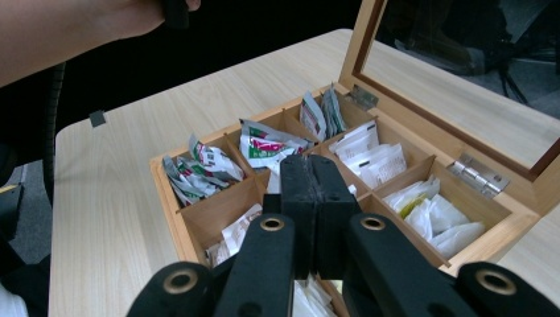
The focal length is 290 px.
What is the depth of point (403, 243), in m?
0.06
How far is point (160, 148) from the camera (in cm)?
40.9
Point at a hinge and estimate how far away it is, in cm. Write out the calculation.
Position in the image: (473, 172)
Endpoints: (470, 185), (485, 165)
Size in the image = √((485 − 470)² + (185 − 165)²) = 25 px
Real size ≈ 2.0 cm
Distance from the camera = focal length × real size ÷ size in the image = 290 × 2.0 ÷ 25 = 23.2 cm
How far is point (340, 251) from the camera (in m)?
0.08
